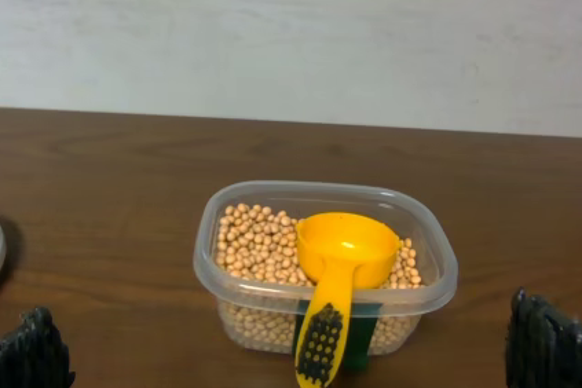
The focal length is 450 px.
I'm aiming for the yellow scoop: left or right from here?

The yellow scoop? right.

